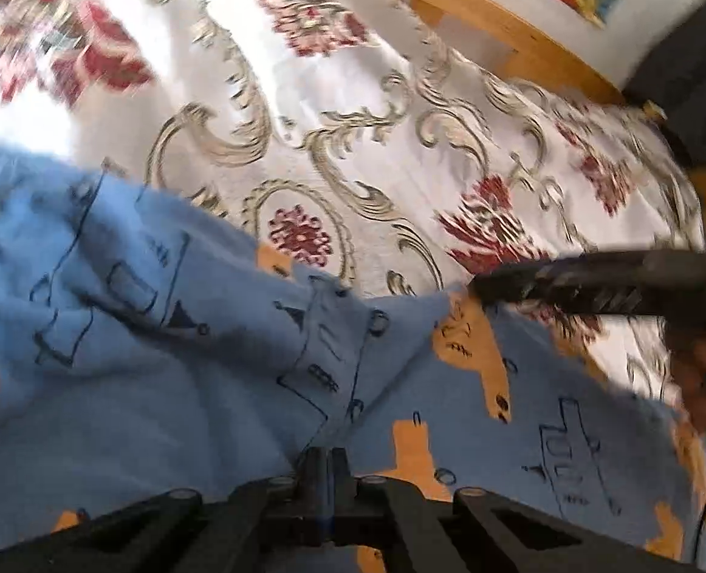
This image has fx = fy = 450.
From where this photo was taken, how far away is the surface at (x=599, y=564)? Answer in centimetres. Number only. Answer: 5.8
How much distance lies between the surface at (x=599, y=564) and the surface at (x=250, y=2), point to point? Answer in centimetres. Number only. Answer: 43.5
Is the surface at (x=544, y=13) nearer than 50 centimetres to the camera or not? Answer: no
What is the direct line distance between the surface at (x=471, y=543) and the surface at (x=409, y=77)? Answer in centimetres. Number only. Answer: 38.3
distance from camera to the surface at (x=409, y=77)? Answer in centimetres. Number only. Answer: 37.4
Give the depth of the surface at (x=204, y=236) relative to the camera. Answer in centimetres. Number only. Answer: 15.8
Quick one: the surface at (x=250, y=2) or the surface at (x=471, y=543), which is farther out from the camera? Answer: surface at (x=250, y=2)
